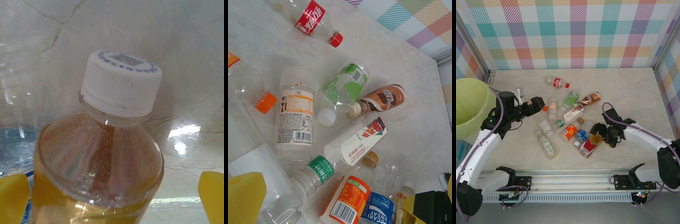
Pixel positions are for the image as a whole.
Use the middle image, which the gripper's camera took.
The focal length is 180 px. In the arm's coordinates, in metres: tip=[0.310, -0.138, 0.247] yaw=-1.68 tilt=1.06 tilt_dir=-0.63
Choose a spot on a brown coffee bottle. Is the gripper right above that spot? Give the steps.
Brown coffee bottle: pixel (383, 98)
Spot straight below the gripper: (245, 187)
Gap right in the image ~ 0.230 m
Gap up in the image ~ 0.192 m
Image right, in the arm's axes = (cos(yaw), sin(yaw)) = (cos(-1.68), sin(-1.68)) = (-0.109, -0.994)
Image up, in the arm's axes = (-sin(yaw), cos(yaw)) = (0.994, -0.109)
Move = gap right * image right + gap up * image up = 0.230 * (-0.109, -0.994) + 0.192 * (0.994, -0.109) = (0.166, -0.250) m
Goal = tip + move = (0.310, -0.138) + (0.166, -0.250) = (0.476, -0.388) m
Distance to move = sqrt(0.166**2 + (-0.250)**2) = 0.300 m
Lined up (within 0.02 m)? 0.300 >= 0.02, so no
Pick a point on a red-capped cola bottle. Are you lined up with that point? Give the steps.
Red-capped cola bottle: pixel (312, 17)
Spot straight below the gripper: (245, 187)
Gap right in the image ~ 0.035 m
Gap up in the image ~ 0.292 m
Image right, in the arm's axes = (cos(yaw), sin(yaw)) = (cos(-1.68), sin(-1.68)) = (-0.109, -0.994)
Image up, in the arm's axes = (-sin(yaw), cos(yaw)) = (0.994, -0.109)
Move = gap right * image right + gap up * image up = 0.035 * (-0.109, -0.994) + 0.292 * (0.994, -0.109) = (0.286, -0.067) m
Goal = tip + move = (0.310, -0.138) + (0.286, -0.067) = (0.596, -0.205) m
Distance to move = sqrt(0.286**2 + (-0.067)**2) = 0.294 m
Lined up (within 0.02 m)? 0.294 >= 0.02, so no
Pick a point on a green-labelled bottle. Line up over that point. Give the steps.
Green-labelled bottle: pixel (344, 86)
Spot straight below the gripper: (245, 187)
Gap right in the image ~ 0.117 m
Gap up in the image ~ 0.177 m
Image right, in the arm's axes = (cos(yaw), sin(yaw)) = (cos(-1.68), sin(-1.68)) = (-0.109, -0.994)
Image up, in the arm's axes = (-sin(yaw), cos(yaw)) = (0.994, -0.109)
Move = gap right * image right + gap up * image up = 0.117 * (-0.109, -0.994) + 0.177 * (0.994, -0.109) = (0.163, -0.136) m
Goal = tip + move = (0.310, -0.138) + (0.163, -0.136) = (0.473, -0.274) m
Distance to move = sqrt(0.163**2 + (-0.136)**2) = 0.212 m
Lined up to begin with (within 0.02 m)? 0.212 >= 0.02, so no
